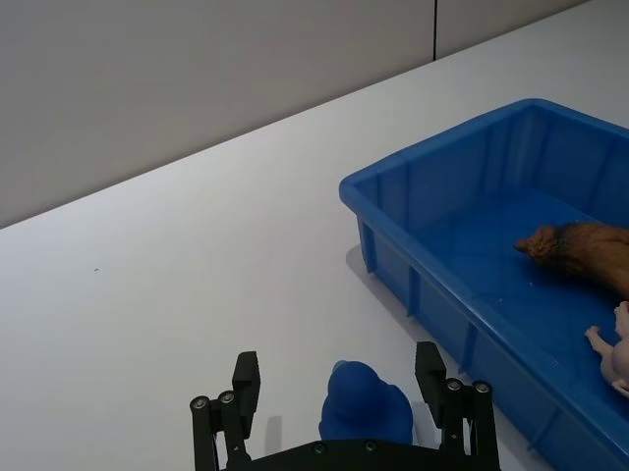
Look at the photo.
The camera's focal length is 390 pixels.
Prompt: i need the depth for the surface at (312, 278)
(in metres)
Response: 0.280 metres

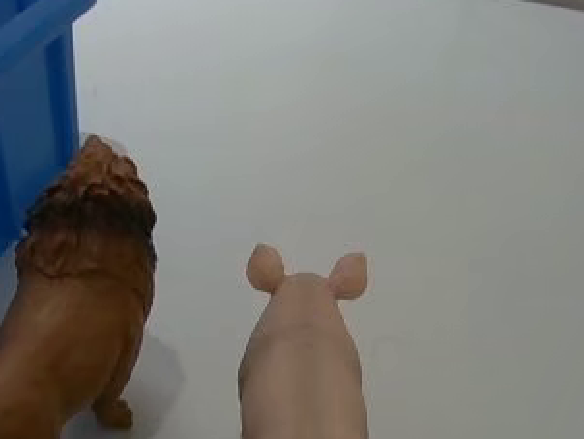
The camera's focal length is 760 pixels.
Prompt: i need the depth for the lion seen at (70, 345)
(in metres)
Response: 0.163 metres

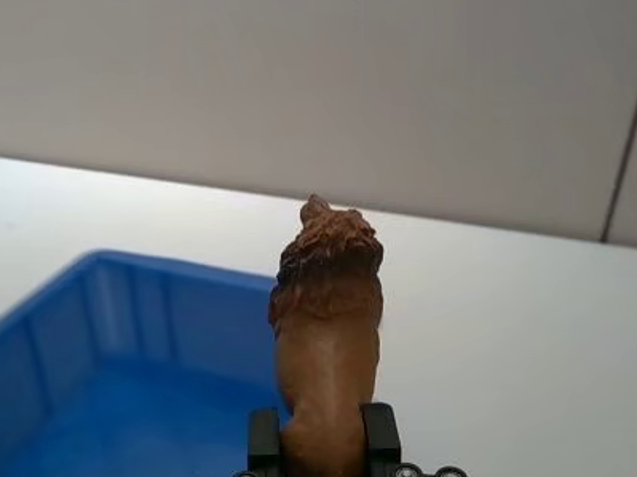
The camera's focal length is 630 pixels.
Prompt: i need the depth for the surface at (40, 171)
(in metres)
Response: 0.653 metres

